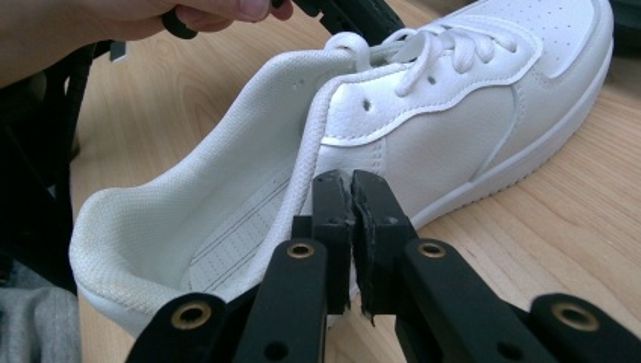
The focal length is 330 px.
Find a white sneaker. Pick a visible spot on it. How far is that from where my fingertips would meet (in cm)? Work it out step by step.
Where the fingertips would meet: pixel (345, 200), depth ≈ 11.2 cm
White sneaker: pixel (446, 109), depth ≈ 12.8 cm
Ahead = object depth - fingertip depth = 12.8 - 11.2 = 1.6 cm
Right of the fingertips ≈ 4.1 cm
Down from the fingertips ≈ -3.4 cm
Straight-line distance = √(ahead² + right² + down²) = √(1.6² + 4.1² + (-3.4)²) = 5.6 cm
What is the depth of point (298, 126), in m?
0.141
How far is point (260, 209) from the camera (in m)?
0.149
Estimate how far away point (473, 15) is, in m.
0.165
